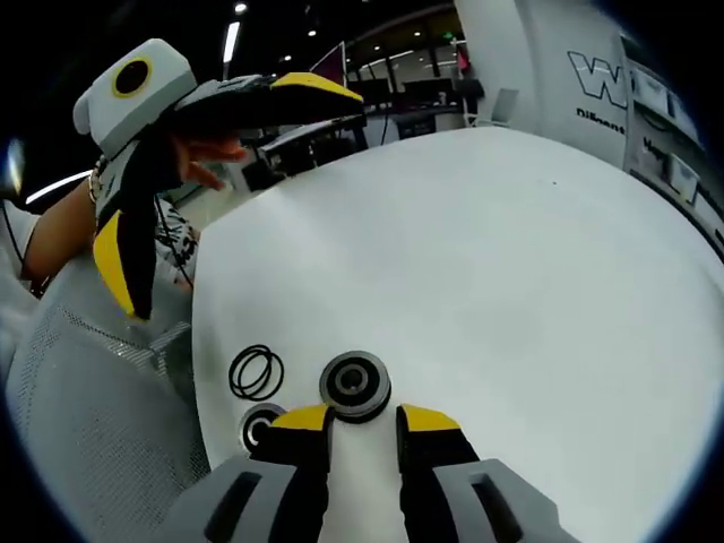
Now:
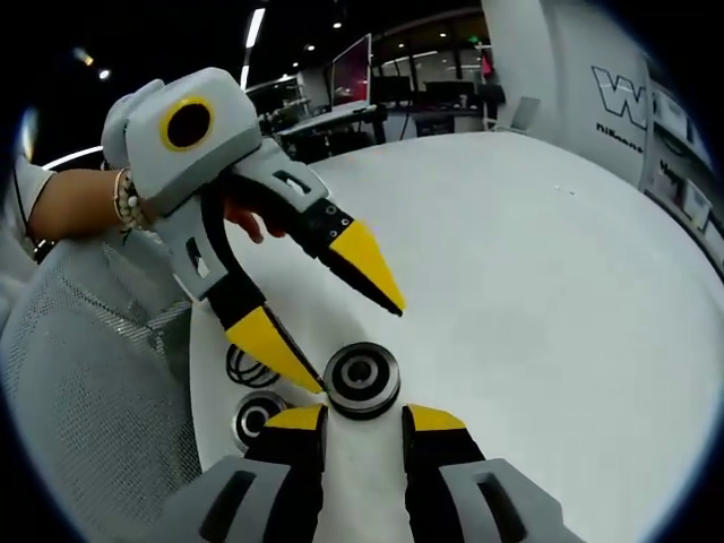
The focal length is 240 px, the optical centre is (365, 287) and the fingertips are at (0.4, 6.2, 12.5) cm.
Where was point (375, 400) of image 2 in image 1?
[368, 404]
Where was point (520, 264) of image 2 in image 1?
[506, 259]
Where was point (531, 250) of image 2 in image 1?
[516, 245]
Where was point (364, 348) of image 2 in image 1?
[355, 357]
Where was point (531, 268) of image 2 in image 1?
[516, 263]
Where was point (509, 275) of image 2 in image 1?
[495, 271]
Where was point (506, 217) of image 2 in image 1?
[489, 214]
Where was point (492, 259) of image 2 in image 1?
[477, 257]
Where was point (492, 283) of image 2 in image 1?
[478, 280]
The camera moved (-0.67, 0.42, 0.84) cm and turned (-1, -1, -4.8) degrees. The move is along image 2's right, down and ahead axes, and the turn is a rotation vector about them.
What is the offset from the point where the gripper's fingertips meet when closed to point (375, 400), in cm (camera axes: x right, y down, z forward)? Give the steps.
Same point in image 1: (368, 404)
Lens distortion: too large to triangulate
Estimated depth ≈ 11.0 cm
Right of the camera ≈ 0.5 cm
Down from the camera ≈ 5.6 cm
Offset = (right, down, depth) - fingertips = (0.5, 5.6, 11.0) - (0.4, 6.2, 12.5) = (0.1, -0.6, -1.5) cm
Between the fingers? yes
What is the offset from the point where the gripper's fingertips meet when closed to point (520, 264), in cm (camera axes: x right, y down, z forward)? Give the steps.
Same point in image 1: (506, 259)
Lens distortion: too large to triangulate
Estimated depth ≈ 18.5 cm
Right of the camera ≈ 14.3 cm
Down from the camera ≈ -2.1 cm
Offset = (right, down, depth) - fingertips = (14.3, -2.1, 18.5) - (0.4, 6.2, 12.5) = (13.9, -8.3, 6.0) cm
Between the fingers? no
